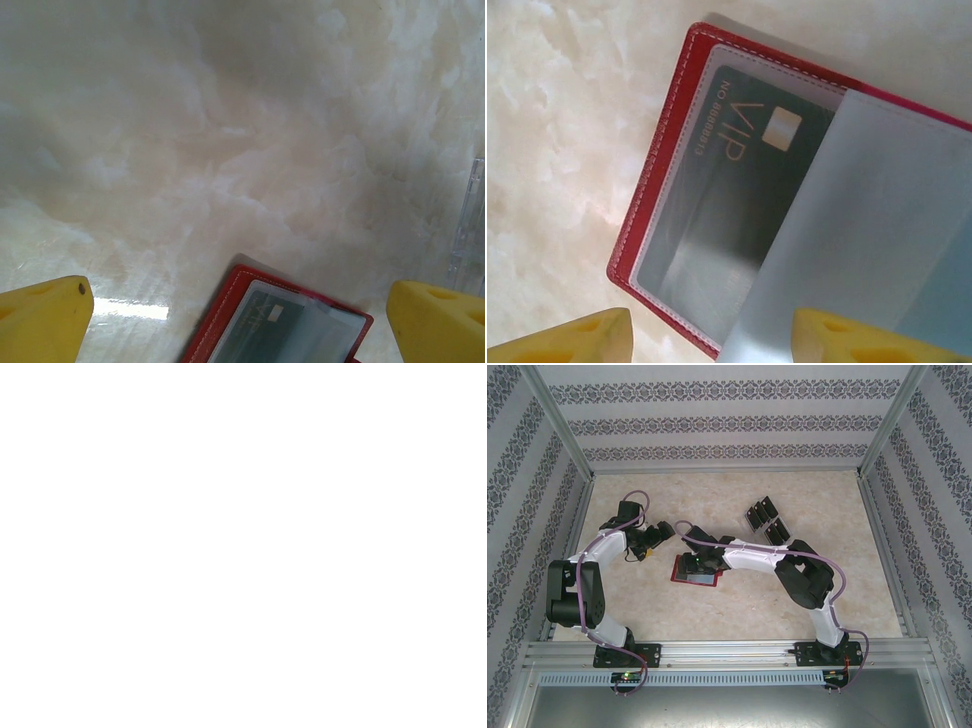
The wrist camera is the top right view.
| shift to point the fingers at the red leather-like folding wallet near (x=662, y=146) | Left by 0.7 inches, up by 1.1 inches |
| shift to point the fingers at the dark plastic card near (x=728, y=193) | Right by 0.2 inches, up by 0.8 inches |
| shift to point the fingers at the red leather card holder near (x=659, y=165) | Left by 0.7 inches, up by 0.9 inches |
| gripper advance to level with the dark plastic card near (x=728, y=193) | 1.3 inches |
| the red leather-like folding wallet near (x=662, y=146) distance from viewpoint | 5.1 inches |
